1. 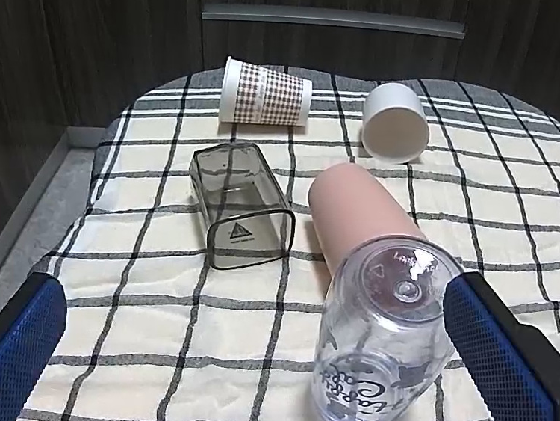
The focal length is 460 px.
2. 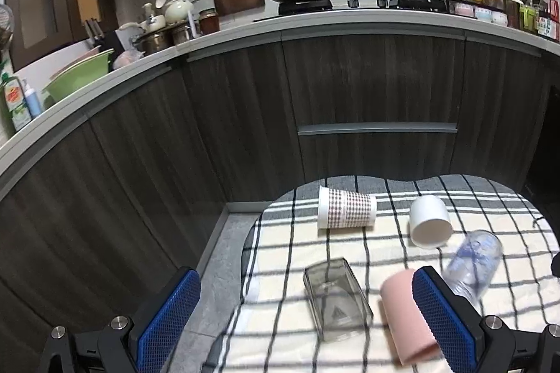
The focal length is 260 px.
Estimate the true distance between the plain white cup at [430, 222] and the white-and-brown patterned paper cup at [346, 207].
13.3 centimeters.
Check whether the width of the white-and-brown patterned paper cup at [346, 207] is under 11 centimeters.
Yes.
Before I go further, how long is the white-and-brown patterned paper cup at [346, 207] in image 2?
9.4 centimeters.
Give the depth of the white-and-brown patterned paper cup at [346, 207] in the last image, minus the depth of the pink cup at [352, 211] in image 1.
8.3 centimeters.
